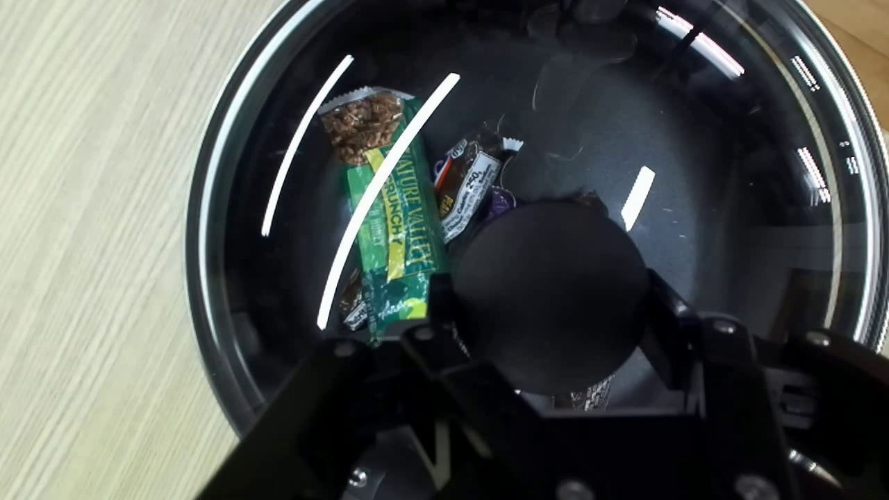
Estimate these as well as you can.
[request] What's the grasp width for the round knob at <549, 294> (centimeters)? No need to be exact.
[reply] about 5 cm
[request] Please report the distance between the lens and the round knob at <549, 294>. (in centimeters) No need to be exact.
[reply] about 15 cm
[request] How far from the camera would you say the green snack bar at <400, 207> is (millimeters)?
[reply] about 232 mm
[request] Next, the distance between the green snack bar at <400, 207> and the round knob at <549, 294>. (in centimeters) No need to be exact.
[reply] about 10 cm
